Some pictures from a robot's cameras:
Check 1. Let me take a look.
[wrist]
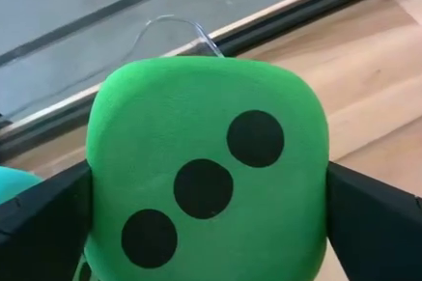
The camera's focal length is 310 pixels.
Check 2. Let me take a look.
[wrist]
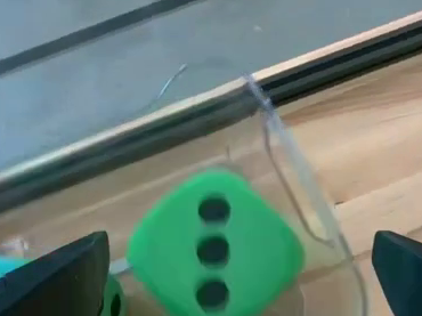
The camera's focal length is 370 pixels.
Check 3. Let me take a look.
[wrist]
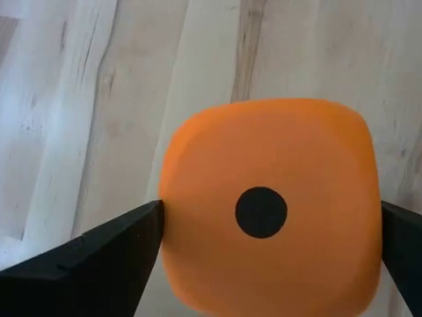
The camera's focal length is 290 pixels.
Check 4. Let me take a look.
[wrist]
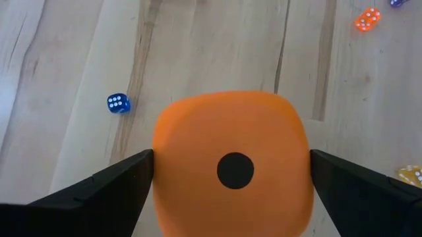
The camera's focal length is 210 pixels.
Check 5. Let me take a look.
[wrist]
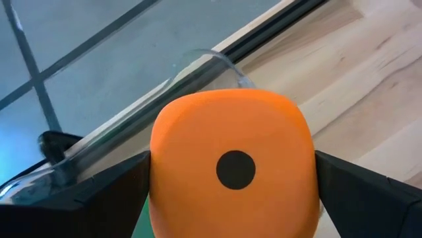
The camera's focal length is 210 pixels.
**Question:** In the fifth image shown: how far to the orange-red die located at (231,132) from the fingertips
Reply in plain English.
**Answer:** 1.9 centimetres.

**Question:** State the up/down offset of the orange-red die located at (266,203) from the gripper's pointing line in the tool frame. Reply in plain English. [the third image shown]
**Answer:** Just 0.7 centimetres up.

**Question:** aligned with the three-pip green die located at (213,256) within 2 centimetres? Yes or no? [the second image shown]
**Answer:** no

